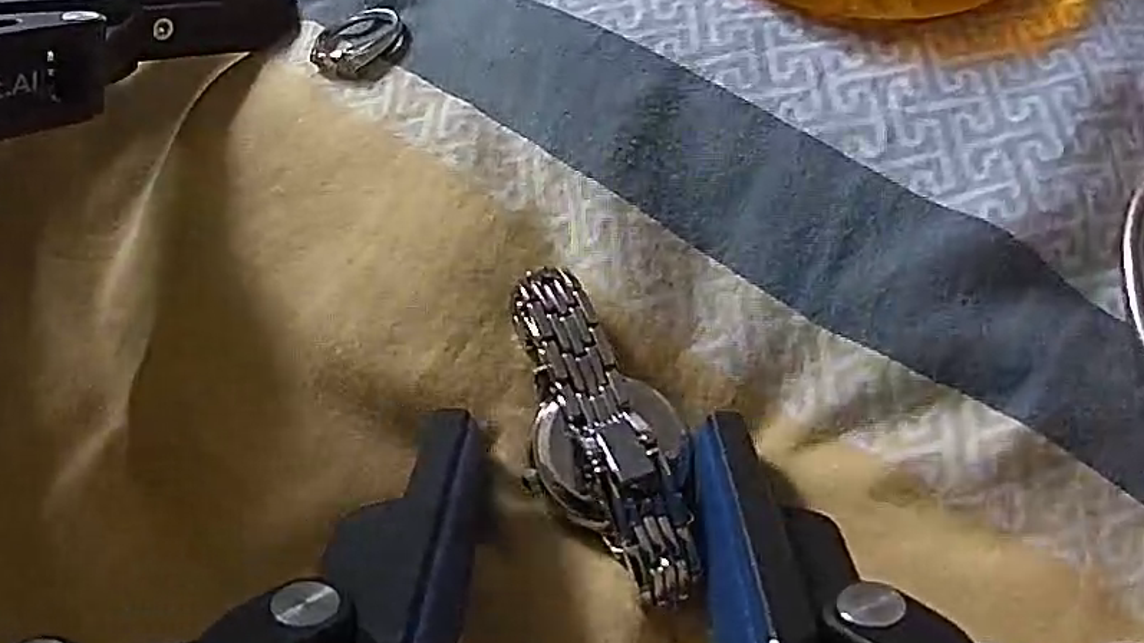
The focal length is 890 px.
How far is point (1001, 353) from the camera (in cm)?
10.9
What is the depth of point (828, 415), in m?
0.109
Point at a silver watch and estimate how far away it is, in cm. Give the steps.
Position in the image: (602, 438)
Endpoints: (530, 447), (683, 429)
Size in pixels = √((683 - 530)² + (447 - 429)²) = 154 px
Physical size ≈ 2.0 cm
Depth = focal length × physical size / size in pixels = 890 × 2.0 / 154 = 11.6 cm
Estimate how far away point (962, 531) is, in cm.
9.8
